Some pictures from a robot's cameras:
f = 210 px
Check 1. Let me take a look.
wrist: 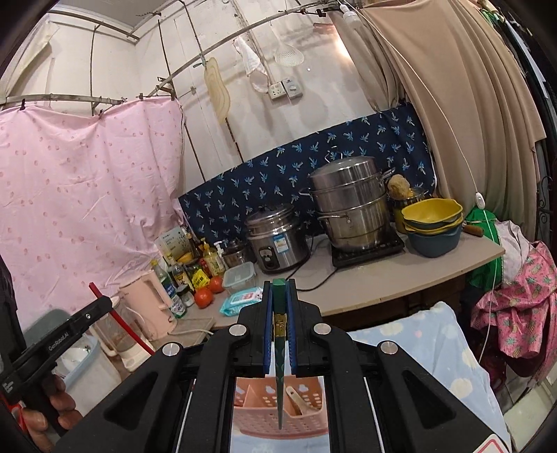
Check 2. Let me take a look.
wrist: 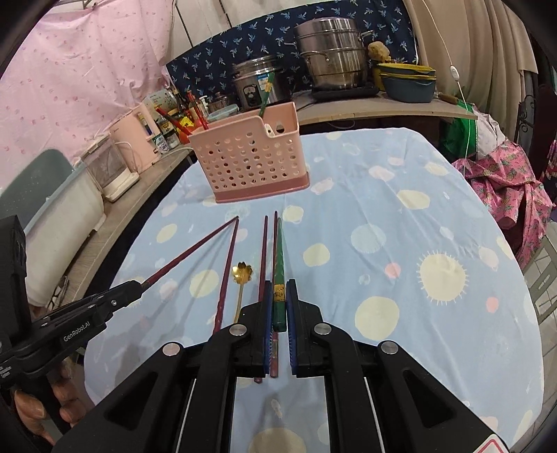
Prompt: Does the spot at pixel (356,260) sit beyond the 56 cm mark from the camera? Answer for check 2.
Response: no

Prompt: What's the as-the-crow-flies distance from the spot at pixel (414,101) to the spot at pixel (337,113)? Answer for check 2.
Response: 32.3 cm

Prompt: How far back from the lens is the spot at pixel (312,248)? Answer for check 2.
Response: 27.2 cm

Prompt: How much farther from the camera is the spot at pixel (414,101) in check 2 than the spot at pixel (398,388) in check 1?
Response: 51.9 cm

